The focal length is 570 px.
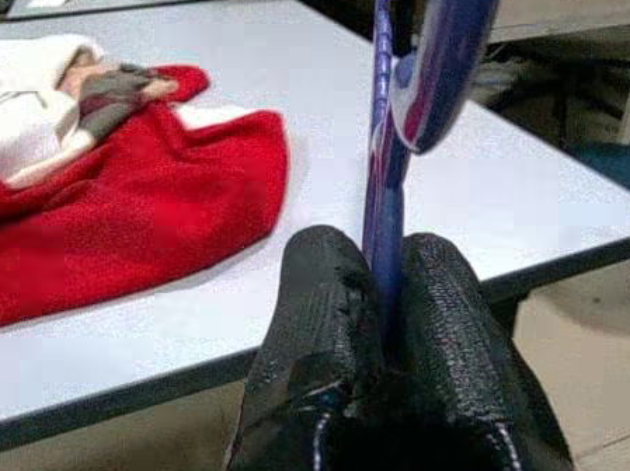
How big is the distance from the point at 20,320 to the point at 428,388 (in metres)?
0.26

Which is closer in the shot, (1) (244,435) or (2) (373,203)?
(1) (244,435)

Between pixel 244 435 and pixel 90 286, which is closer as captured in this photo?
pixel 244 435

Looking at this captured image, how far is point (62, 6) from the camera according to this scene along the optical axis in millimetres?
877

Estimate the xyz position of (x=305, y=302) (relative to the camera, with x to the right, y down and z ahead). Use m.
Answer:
(-0.001, 0.009, 0.072)

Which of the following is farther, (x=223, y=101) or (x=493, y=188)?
(x=223, y=101)

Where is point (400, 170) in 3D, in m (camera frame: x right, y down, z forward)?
(0.013, -0.010, 0.083)

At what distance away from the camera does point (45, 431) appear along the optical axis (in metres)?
0.23

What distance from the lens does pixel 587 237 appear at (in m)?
0.31

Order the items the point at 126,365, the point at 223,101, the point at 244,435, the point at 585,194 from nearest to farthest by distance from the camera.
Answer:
the point at 244,435
the point at 126,365
the point at 585,194
the point at 223,101

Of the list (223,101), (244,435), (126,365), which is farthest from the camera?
(223,101)

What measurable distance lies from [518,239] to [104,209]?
225 mm

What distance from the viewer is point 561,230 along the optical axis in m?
0.32

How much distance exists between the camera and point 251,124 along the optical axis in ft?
1.32

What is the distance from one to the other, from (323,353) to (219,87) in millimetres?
490

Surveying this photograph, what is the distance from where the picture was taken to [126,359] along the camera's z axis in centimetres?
24.8

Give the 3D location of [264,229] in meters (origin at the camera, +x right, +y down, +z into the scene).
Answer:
(-0.028, -0.003, 0.317)

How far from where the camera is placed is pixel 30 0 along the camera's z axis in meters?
0.91

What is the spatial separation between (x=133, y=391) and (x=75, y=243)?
9.4 centimetres

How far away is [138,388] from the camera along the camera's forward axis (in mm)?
239

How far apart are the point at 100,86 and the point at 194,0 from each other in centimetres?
50.8

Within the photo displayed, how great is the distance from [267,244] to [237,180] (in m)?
0.04

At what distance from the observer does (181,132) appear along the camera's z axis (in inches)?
15.62
